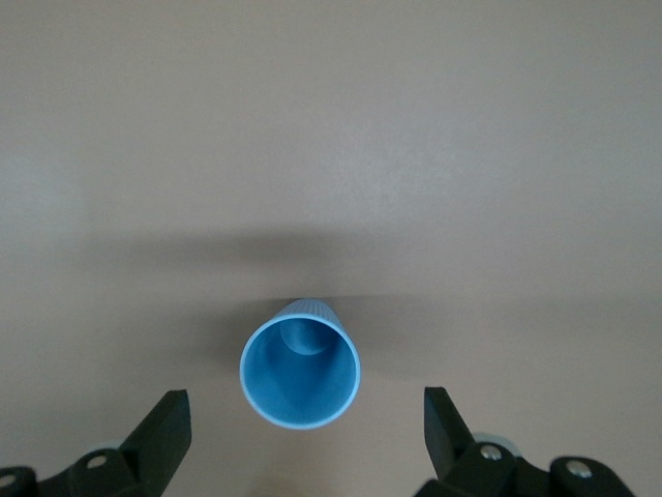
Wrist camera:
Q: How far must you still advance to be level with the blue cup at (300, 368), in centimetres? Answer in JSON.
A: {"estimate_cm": 19.1}
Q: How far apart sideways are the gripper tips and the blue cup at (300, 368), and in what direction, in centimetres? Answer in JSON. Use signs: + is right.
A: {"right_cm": -1.7}
